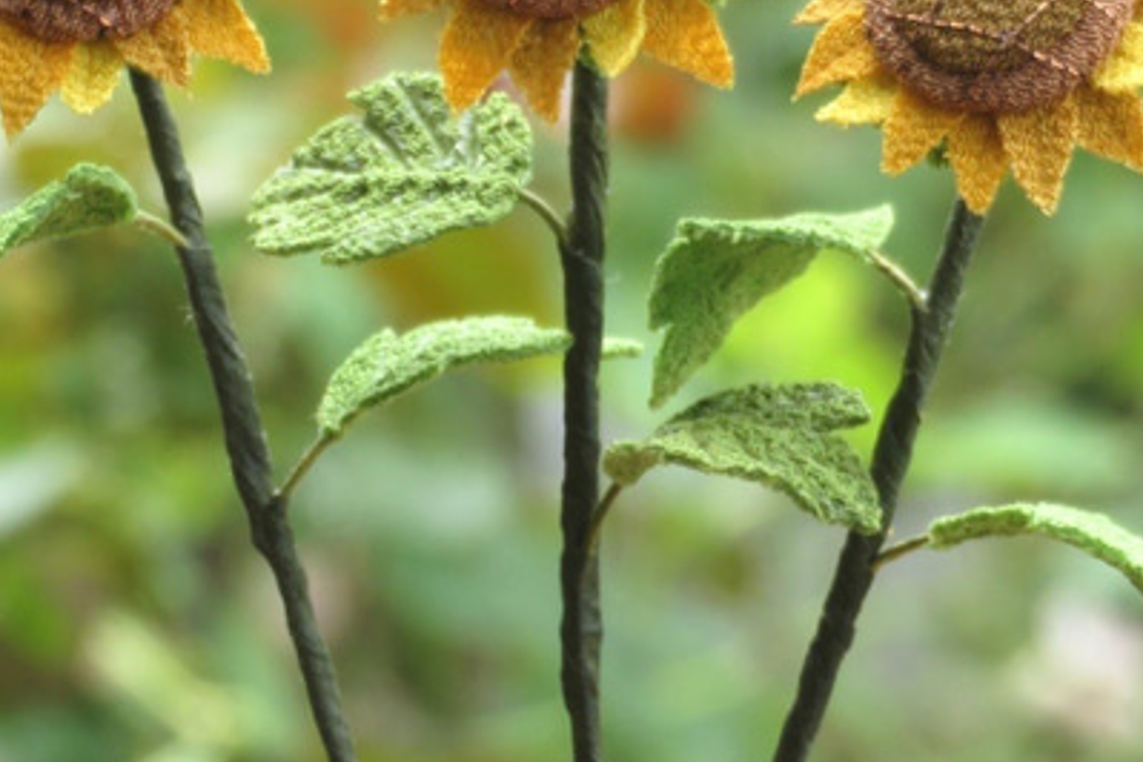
(1) At what distance from the camera does the felt leaf located at (433, 359) appear? (in centimeters)
Solution: 27.4 cm.
(2) Compute the depth of the dark wire stem located at (806, 709) in camera coordinates. (in centimeters)
Solution: 29.1 cm.
(3) Q: distance between the felt leaf located at (433, 359) and the point at (24, 67)? (in centimeters)
Solution: 4.1 cm.
